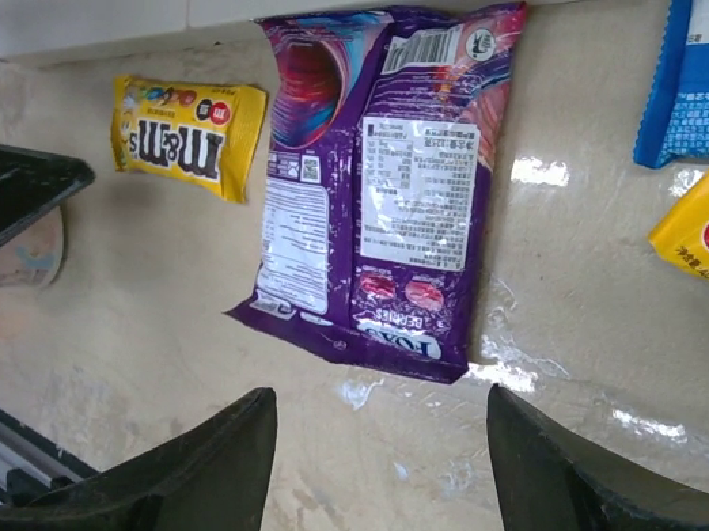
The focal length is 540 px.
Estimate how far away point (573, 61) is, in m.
0.206
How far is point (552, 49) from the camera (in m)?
0.210
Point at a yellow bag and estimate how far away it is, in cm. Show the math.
Location: (188, 132)
Endpoints: (171, 175), (193, 84)
Size in pixels = √((193 - 171)² + (175 - 84)²) = 94 px
True size ≈ 5.3 cm
Distance from the camera = focal length × true size / size in pixels = 540 × 5.3 / 94 = 30.4 cm
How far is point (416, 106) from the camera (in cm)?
21.4
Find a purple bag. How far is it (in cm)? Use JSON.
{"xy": [390, 105], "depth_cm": 21.8}
